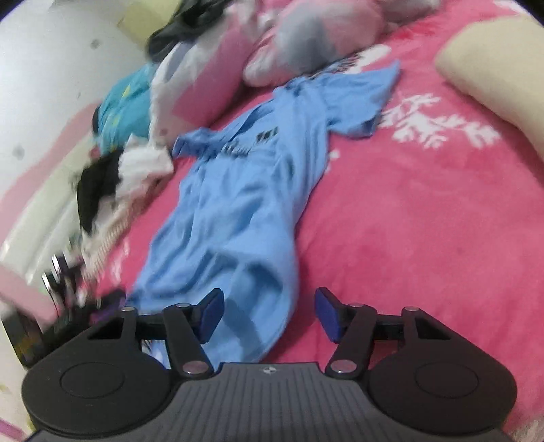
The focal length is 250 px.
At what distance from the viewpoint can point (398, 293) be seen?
12.7 cm

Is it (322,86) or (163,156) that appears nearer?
(322,86)

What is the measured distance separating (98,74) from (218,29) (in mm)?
1611

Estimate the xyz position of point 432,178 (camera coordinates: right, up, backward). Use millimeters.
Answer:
(114, 39, -150)

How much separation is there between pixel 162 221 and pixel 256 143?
0.23m

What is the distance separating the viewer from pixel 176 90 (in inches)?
19.71

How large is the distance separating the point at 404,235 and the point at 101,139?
3.248ft

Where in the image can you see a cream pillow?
(492, 85)

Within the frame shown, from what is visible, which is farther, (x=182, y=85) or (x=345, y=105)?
(x=182, y=85)

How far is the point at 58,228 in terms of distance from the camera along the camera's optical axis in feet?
2.98

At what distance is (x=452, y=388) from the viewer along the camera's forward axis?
1.61 inches

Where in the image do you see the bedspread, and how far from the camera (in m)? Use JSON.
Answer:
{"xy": [408, 238], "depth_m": 0.141}

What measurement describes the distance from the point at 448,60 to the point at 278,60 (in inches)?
15.04

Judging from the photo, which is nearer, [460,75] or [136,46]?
[460,75]

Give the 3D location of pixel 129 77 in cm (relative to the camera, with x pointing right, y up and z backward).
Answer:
(-72.6, 81.8, -99.1)

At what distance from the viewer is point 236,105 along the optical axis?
61.4 centimetres

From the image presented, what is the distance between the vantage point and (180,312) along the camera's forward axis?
8.4 cm

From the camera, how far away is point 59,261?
0.65m

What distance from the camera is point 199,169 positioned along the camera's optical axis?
42.9 cm
